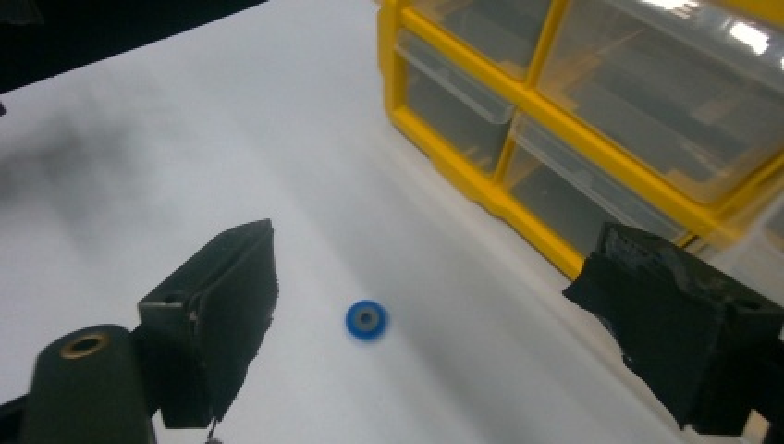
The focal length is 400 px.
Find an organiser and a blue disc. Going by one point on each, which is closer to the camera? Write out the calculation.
Organiser: at (662, 71), depth ≈ 18.3 cm
Blue disc: at (367, 317), depth ≈ 28.9 cm
Compare the depths: 18.3 < 28.9
Answer: organiser
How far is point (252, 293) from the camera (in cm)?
8.1
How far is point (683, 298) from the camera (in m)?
0.069
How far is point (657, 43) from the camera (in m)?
0.178
